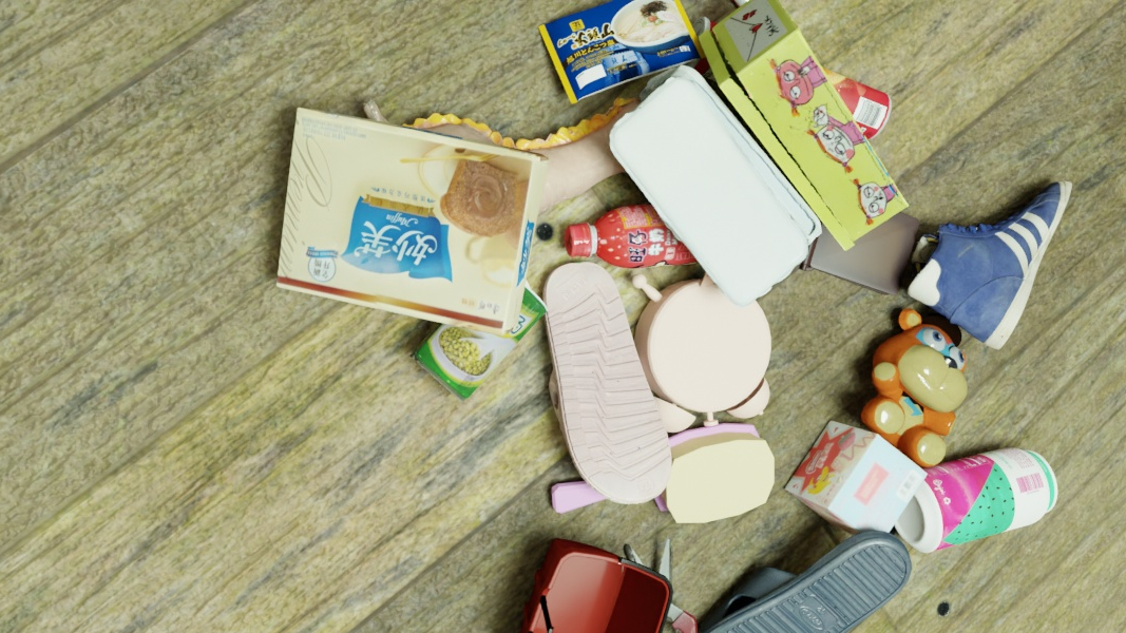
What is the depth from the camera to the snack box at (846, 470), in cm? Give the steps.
Edges: (810, 447), (904, 510)
Real size across the line of sight: about 11.8 cm
Apparent size = sqrt((904 - 810)^2 + (510 - 447)^2) = 113 px
Focal length: about 970 px
Distance = focal length * real size / apparent size = 970 * 11.8 / 113 = 101.3 cm
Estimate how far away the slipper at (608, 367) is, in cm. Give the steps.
Edges: (562, 264), (639, 503)
Real size across the line of sight: about 24.3 cm
Apparent size = sqrt((639 - 562)^2 + (503 - 264)^2) = 251 px
Distance = focal length * real size / apparent size = 970 * 24.3 / 251 = 93.9 cm
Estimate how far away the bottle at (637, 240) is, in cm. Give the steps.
Edges: (566, 251), (683, 244)
Real size across the line of sight: about 11.3 cm
Apparent size = sqrt((683 - 566)^2 + (251 - 244)^2) = 117 px
Distance = focal length * real size / apparent size = 970 * 11.3 / 117 = 93.7 cm
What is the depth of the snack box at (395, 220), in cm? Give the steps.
Edges: (285, 199), (530, 246)
Real size across the line of sight: about 21.2 cm
Apparent size = sqrt((530 - 285)^2 + (246 - 199)^2) = 249 px
Distance = focal length * real size / apparent size = 970 * 21.2 / 249 = 82.6 cm
